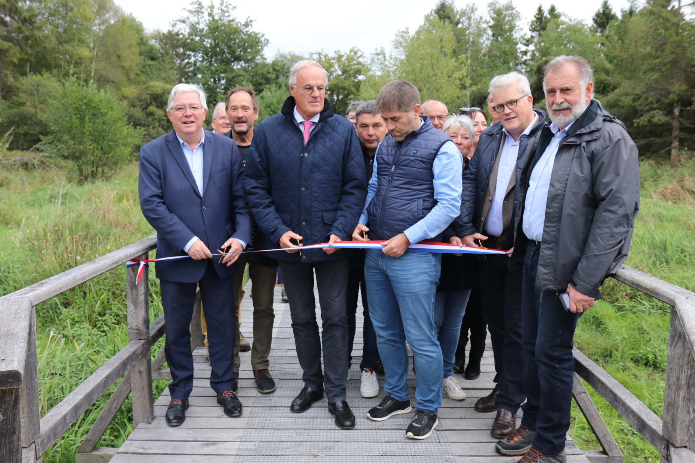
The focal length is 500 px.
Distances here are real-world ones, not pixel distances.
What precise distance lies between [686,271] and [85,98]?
1472 cm

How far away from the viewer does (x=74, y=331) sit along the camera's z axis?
4.95 m

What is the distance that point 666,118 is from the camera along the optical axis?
63.5 feet

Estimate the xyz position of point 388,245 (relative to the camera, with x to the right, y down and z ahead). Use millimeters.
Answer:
(230, 74, 2791)

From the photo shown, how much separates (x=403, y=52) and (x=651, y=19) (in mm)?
12771

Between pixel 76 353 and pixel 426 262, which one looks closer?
pixel 426 262

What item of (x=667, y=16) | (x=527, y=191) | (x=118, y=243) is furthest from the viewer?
(x=667, y=16)

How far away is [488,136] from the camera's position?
3206 mm

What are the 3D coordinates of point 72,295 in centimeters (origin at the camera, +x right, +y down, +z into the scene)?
(-306, 71, 555)

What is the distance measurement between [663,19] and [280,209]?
21.3 meters

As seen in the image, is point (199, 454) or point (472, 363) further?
point (472, 363)

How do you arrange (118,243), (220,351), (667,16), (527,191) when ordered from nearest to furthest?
(527,191) < (220,351) < (118,243) < (667,16)

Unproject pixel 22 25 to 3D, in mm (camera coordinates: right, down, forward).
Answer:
(-16974, -10778, 25484)

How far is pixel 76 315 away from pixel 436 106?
420 cm

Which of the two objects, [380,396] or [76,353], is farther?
[76,353]

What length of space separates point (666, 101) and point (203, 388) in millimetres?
21552

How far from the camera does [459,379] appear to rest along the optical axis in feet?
12.5

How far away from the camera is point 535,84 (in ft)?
105

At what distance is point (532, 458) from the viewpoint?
261 cm

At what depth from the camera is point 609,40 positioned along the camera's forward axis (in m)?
26.6

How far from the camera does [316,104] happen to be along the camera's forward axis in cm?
297

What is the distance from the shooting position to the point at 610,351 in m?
5.19

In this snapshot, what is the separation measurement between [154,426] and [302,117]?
6.95ft
